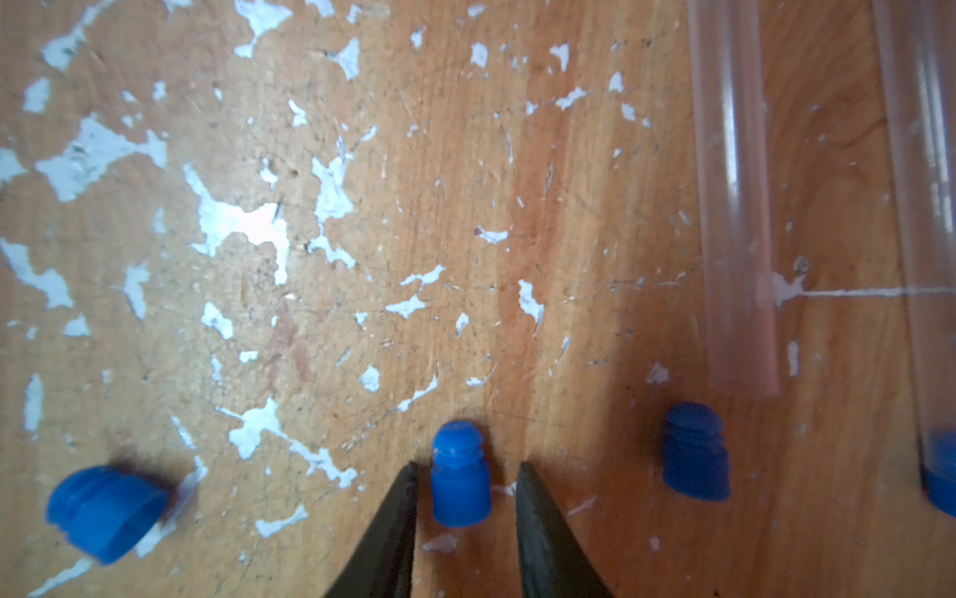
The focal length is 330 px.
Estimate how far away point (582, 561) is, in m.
0.063
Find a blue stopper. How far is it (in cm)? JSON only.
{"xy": [461, 481], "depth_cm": 8.8}
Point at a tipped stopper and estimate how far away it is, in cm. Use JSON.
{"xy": [103, 512], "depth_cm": 8.2}
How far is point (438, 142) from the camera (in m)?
0.093
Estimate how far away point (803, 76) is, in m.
0.098
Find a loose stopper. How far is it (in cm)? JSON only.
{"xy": [695, 450], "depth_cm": 9.1}
